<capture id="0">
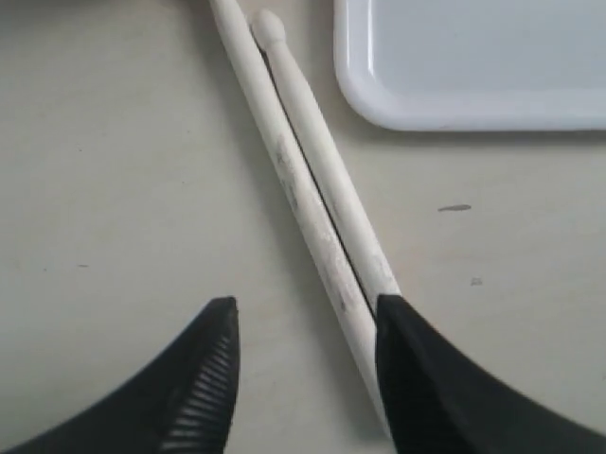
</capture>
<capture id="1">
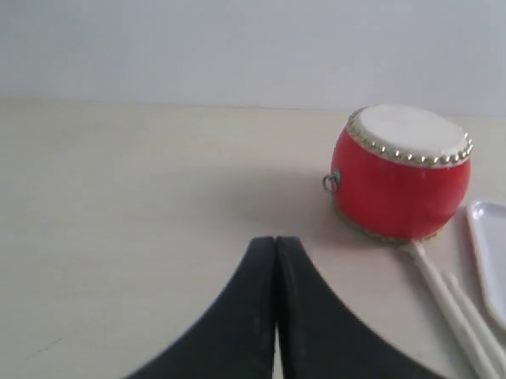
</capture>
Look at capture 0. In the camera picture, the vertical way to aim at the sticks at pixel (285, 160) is up.
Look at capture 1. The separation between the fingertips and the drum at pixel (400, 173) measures 29 cm.
